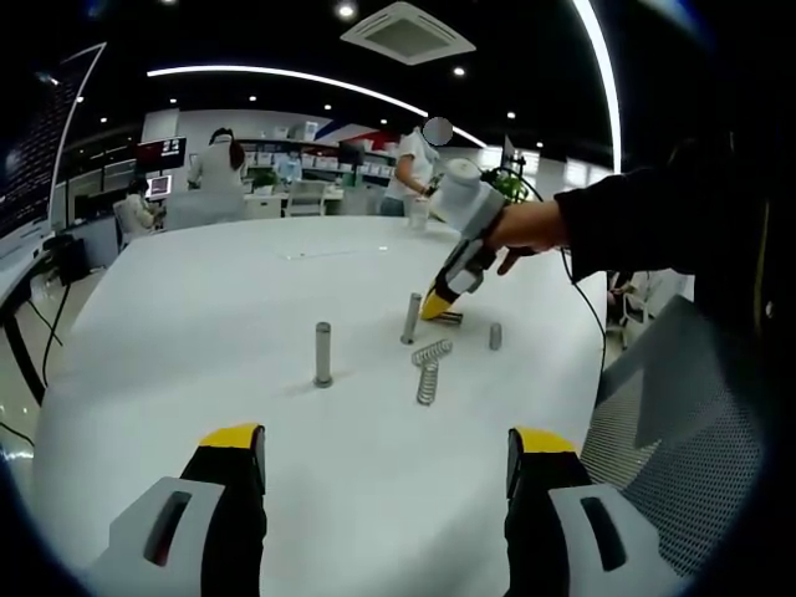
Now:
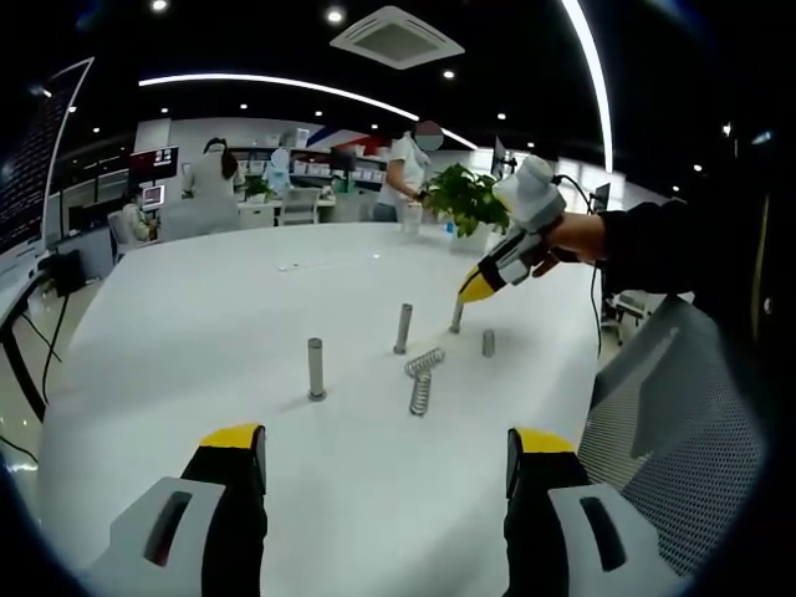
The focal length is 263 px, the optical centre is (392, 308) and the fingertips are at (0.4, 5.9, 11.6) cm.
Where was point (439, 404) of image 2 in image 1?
[445, 395]
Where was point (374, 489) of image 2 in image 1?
[379, 479]
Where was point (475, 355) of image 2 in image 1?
[482, 347]
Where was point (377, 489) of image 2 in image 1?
[381, 480]
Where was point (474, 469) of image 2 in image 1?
[476, 465]
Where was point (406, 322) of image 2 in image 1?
[414, 312]
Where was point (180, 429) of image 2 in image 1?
[182, 418]
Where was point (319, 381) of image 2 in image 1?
[325, 367]
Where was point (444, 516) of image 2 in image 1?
[448, 510]
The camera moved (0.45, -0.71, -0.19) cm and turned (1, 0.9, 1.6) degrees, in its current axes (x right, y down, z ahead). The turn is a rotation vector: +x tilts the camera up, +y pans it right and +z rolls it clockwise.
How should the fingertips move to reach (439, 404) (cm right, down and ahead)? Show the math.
Match in image 1: (445, 395)
Lens distortion: small
With the camera's turn undone = (445, 395) rotated by (-1, -0.9, -1.6) degrees = (443, 398)
Shift in y = 398 - 404 = -6 px, too small to triangulate
Estimated depth ≈ 23.2 cm
Right of the camera ≈ 4.4 cm
Down from the camera ≈ 9.0 cm
Offset = (right, down, depth) - fingertips = (4.4, 9.0, 23.2) - (0.4, 5.9, 11.6) = (4.0, 3.1, 11.6) cm
Between the fingers? no
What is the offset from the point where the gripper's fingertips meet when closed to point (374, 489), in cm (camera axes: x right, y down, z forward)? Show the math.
Match in image 1: (379, 479)
Lens distortion: too large to triangulate
Estimated depth ≈ 14.7 cm
Right of the camera ≈ -1.2 cm
Down from the camera ≈ 12.2 cm
Offset = (right, down, depth) - fingertips = (-1.2, 12.2, 14.7) - (0.4, 5.9, 11.6) = (-1.6, 6.3, 3.1) cm
Between the fingers? no
